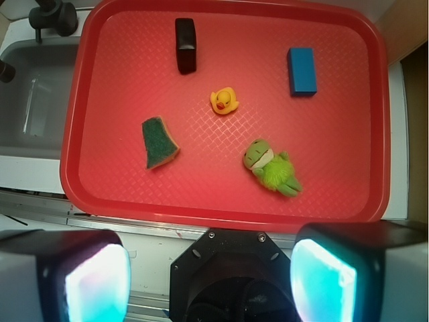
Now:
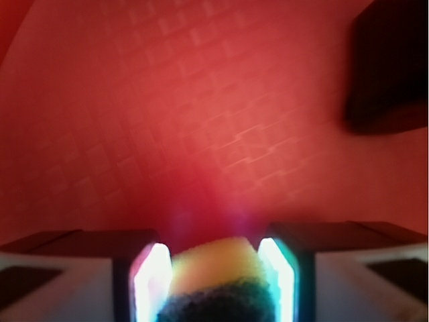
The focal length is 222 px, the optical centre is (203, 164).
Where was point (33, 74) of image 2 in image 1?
[93, 82]
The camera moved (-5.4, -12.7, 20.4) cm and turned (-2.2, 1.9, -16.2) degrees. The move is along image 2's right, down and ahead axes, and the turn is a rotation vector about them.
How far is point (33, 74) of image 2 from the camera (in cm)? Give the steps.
Same point in image 1: (93, 82)
Lens distortion: too large to triangulate
Estimated depth ≈ 8.5 cm
